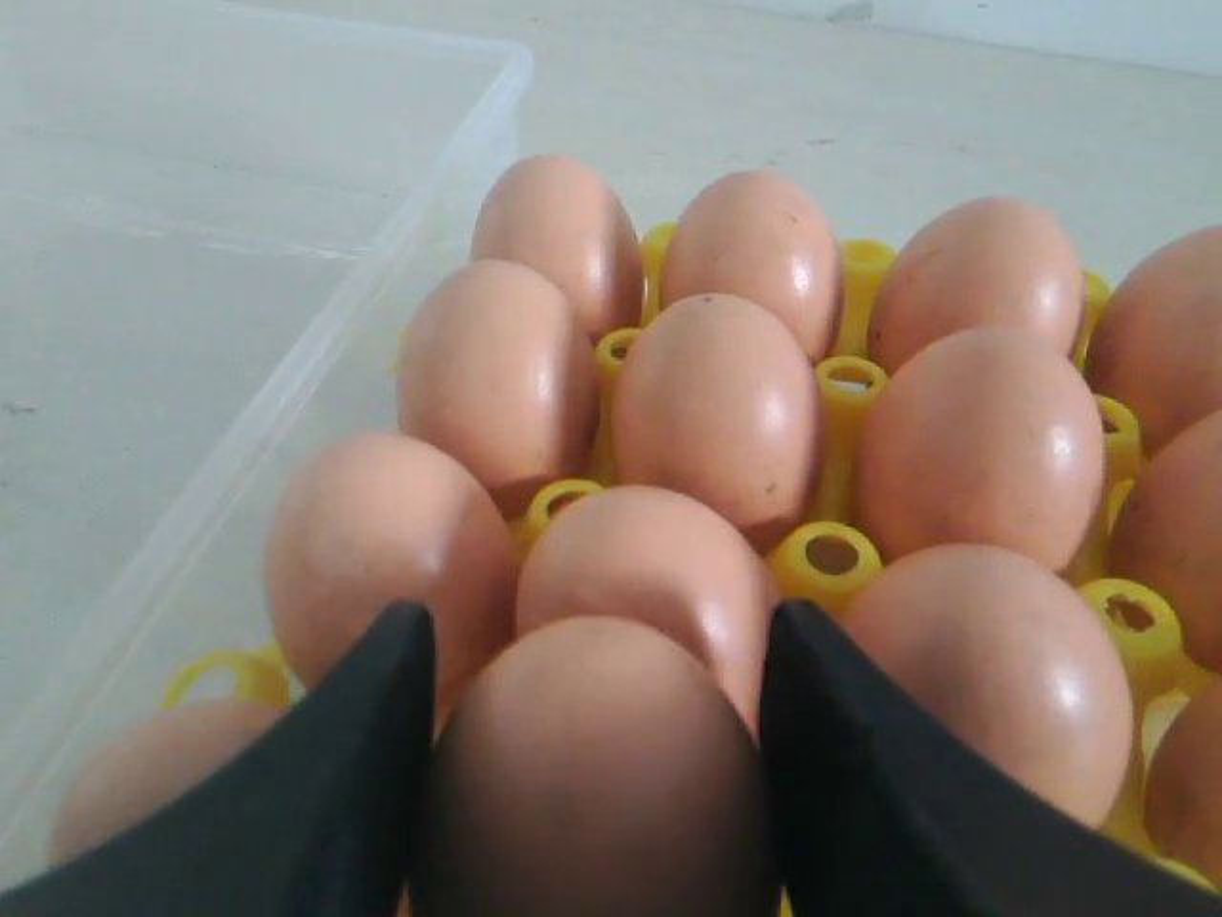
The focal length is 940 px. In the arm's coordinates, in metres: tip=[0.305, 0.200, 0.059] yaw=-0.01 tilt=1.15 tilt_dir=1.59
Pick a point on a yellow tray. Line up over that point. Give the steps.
Yellow tray: pixel (833, 558)
Going straight down, the gripper lands at: (603, 667)
Error right in the image ~ 0.041 m
Error up in the image ~ 0.041 m
Image right, in the arm's axes = (cos(yaw), sin(yaw)) = (cos(-0.01), sin(-0.01)) = (1.000, -0.010)
Image up, in the arm's axes = (-sin(yaw), cos(yaw)) = (0.010, 1.000)
Move = error right * image right + error up * image up = 0.041 * (1.000, -0.010) + 0.041 * (0.010, 1.000) = (0.041, 0.041) m
New position = tip + move = (0.305, 0.200) + (0.041, 0.041) = (0.346, 0.241) m
Length of the move = sqrt(0.041**2 + 0.041**2) = 0.058 m
Lined up already (within 0.02 m)? 0.058 >= 0.02, so no
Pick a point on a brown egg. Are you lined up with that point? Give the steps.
Brown egg: pixel (594, 784)
Going straight down, the gripper lands at: (603, 667)
Error right in the image ~ -0.001 m
Error up in the image ~ -0.023 m
Image right, in the arm's axes = (cos(yaw), sin(yaw)) = (cos(-0.01), sin(-0.01)) = (1.000, -0.010)
Image up, in the arm's axes = (-sin(yaw), cos(yaw)) = (0.010, 1.000)
Move = error right * image right + error up * image up = -0.001 * (1.000, -0.010) + (-0.023) * (0.010, 1.000) = (-0.001, -0.023) m
New position = tip + move = (0.305, 0.200) + (-0.001, -0.023) = (0.304, 0.177) m
Length of the move = sqrt((-0.001)**2 + (-0.023)**2) = 0.023 m
Lined up (within 0.02 m)? 0.023 >= 0.02, so no
